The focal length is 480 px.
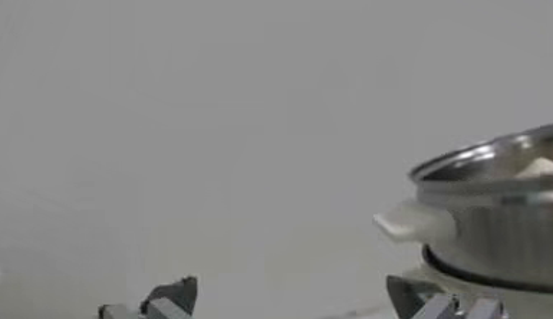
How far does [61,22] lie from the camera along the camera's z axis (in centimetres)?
68.0

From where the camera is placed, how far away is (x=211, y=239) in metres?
0.69

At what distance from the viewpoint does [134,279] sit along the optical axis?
27.31 inches

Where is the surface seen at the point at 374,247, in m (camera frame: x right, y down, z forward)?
(0.142, 0.129, 0.692)

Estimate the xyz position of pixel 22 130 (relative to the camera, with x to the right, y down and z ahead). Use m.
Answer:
(-0.374, -0.043, 0.685)

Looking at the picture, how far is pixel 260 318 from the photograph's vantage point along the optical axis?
0.70 meters

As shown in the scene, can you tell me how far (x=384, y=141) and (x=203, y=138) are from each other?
260mm

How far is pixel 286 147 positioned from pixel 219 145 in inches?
3.84

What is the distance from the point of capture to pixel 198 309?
69.6cm

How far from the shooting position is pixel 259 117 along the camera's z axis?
0.69 metres

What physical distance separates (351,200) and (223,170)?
19.0 centimetres

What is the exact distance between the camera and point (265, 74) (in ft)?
2.24

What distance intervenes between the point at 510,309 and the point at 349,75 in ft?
1.44

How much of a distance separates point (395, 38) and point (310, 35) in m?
0.12

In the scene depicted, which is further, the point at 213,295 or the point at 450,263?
the point at 213,295

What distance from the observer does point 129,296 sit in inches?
27.39

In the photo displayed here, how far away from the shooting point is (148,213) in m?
0.69

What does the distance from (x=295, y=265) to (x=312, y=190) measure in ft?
0.37

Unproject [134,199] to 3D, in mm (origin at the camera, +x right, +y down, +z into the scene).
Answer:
(-209, 58, 689)

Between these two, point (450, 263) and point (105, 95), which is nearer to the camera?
point (450, 263)

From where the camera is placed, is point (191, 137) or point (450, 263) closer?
point (450, 263)
